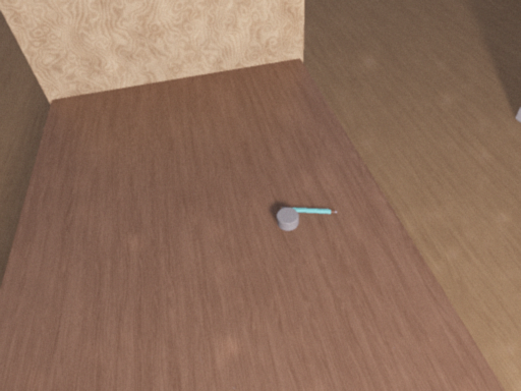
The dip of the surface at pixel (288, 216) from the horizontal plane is 0 deg.
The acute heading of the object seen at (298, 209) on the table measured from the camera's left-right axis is 7 deg.
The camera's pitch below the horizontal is 46 deg.
